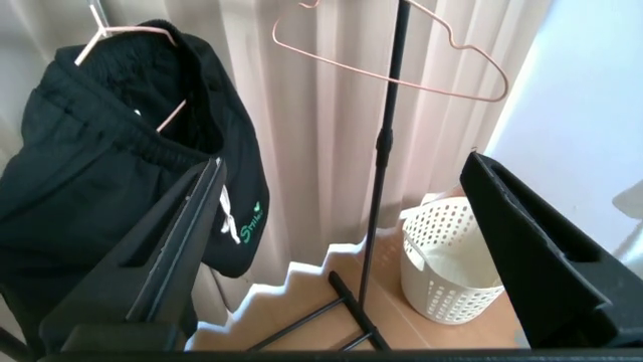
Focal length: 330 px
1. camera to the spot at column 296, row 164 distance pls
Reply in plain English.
Roughly 1.008 meters from the viewpoint.
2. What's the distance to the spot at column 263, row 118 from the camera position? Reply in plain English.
0.843 meters, roughly.
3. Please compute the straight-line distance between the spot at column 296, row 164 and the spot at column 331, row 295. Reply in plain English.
Just about 0.611 meters.
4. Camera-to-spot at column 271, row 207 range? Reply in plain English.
The camera is 1.012 meters from the spot at column 271, row 207.
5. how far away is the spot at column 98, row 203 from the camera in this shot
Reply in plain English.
Approximately 0.343 meters.
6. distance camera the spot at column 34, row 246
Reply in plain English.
Close to 0.301 meters.
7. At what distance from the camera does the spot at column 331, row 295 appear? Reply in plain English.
It's 1.323 meters away.
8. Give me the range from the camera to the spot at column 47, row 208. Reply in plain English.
Looks like 0.305 meters.
